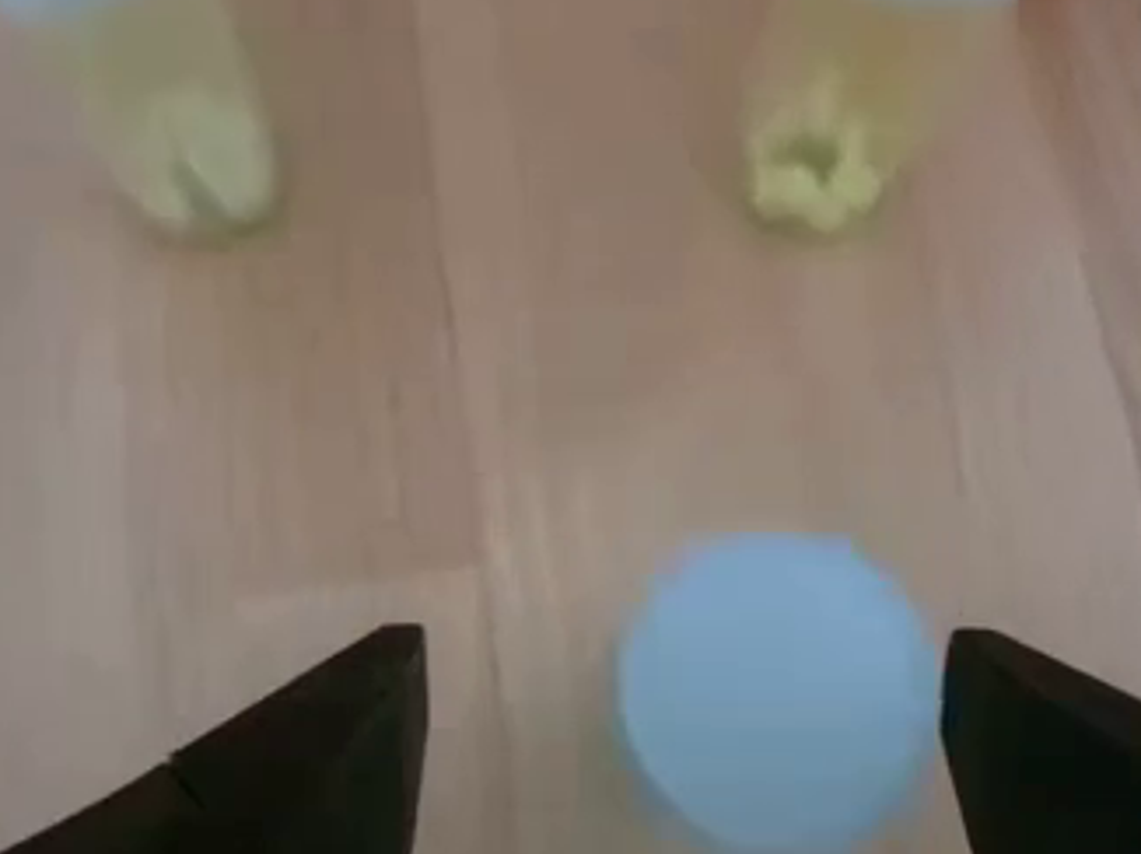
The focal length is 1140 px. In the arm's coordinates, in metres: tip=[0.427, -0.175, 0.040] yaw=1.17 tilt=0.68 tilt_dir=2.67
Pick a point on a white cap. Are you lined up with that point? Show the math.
White cap: at (771, 701)
Going straight down, the gripper lands at: (685, 698)
Gap right in the picture ≈ 0.004 m
Gap up in the picture ≈ -0.004 m
Picture right, in the arm's axes = (cos(yaw), sin(yaw)) = (cos(1.17), sin(1.17)) = (0.390, 0.921)
Picture up, in the arm's axes = (-sin(yaw), cos(yaw)) = (-0.921, 0.390)
Move = gap right × picture right + gap up × picture up = 0.004 × (0.390, 0.921) + (-0.004) × (-0.921, 0.390) = (0.005, 0.002) m
Target = tip + move = (0.427, -0.175) + (0.005, 0.002) = (0.432, -0.173) m
Length of the move = √(0.005² + 0.002²) = 0.005 m
Lined up (within 0.02 m)? 0.005 < 0.02, so yes
